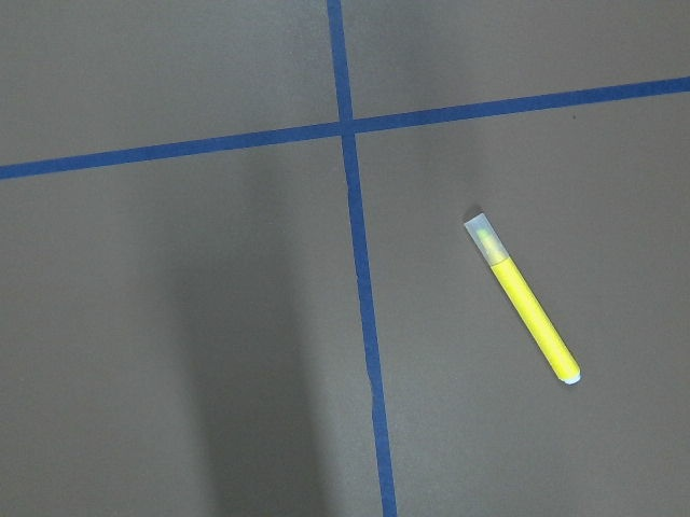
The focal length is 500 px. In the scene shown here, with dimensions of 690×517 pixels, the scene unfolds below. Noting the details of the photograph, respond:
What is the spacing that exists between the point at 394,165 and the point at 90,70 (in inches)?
9.28

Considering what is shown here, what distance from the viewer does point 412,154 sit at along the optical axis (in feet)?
1.174

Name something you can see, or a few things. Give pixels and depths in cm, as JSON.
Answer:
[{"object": "yellow pen", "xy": [523, 311], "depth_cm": 34.9}]

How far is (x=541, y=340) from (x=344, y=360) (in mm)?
141

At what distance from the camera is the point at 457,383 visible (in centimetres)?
36.1

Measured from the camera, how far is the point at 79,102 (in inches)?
14.51

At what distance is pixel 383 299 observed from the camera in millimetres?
362

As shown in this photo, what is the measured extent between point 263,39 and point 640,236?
1.000ft

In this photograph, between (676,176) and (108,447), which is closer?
(676,176)

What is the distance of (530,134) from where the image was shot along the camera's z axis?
0.353m

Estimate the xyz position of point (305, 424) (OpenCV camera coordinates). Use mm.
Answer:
(-29, 124, 367)

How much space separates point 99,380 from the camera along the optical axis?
37.4cm

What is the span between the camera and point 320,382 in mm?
366

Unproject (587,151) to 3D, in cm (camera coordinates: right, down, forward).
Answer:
(17.1, -7.5, 35.2)

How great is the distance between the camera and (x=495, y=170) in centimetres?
35.5

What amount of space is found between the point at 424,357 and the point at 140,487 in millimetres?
235
